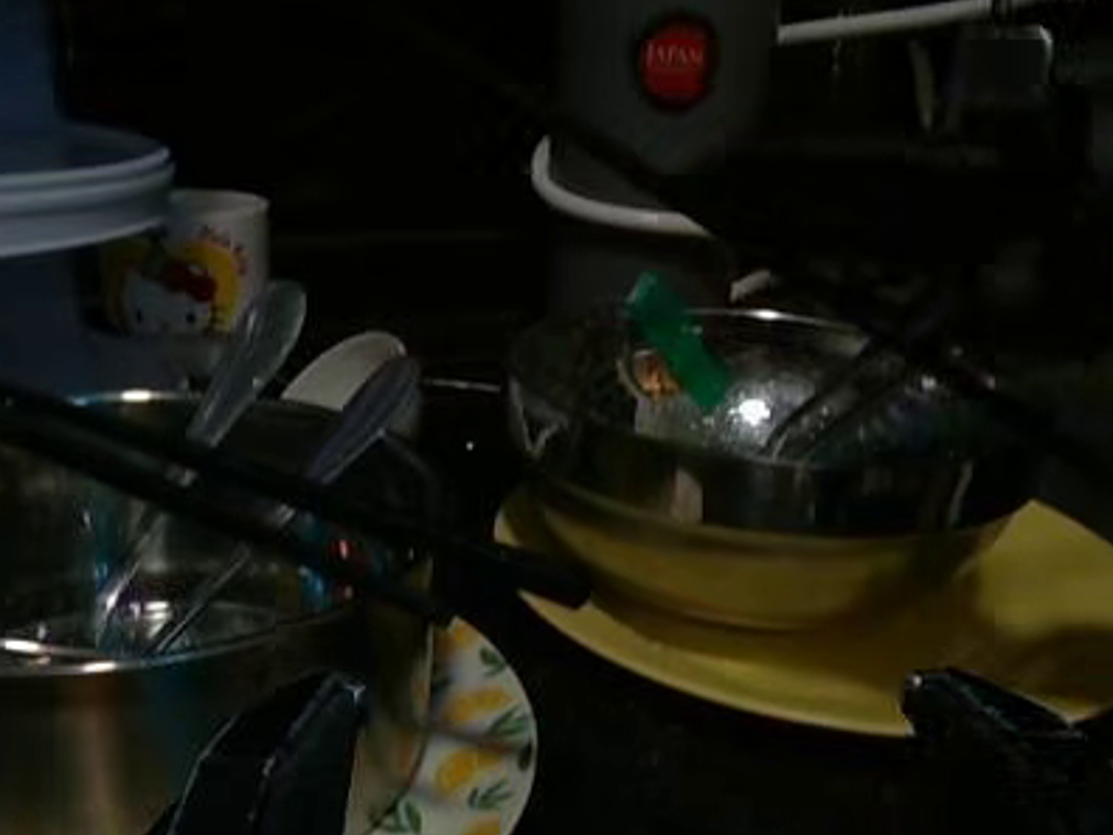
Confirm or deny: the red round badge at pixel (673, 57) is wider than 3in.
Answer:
No.
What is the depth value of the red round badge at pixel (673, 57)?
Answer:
Close to 575mm.
